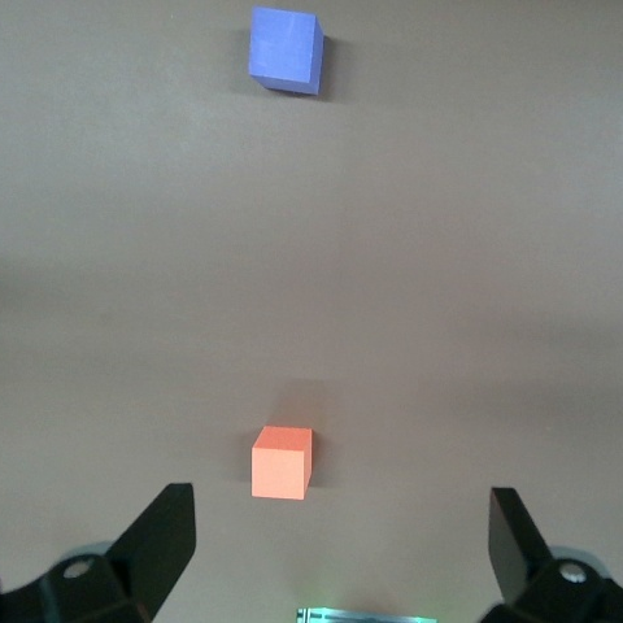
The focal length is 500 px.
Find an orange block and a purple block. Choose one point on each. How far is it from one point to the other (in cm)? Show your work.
Orange block: pixel (282, 462), depth ≈ 57.8 cm
Purple block: pixel (283, 49), depth ≈ 47.3 cm
Difference across the image ≈ 42.2 cm
Depth difference = 57.8 − 47.3 = 10.5 cm
Straight-line distance = √(difference across the image² + depth difference²) = √(42.2² + 10.5²) = 43.5 cm
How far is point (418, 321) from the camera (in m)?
0.596
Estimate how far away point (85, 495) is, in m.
0.656
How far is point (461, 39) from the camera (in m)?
0.525
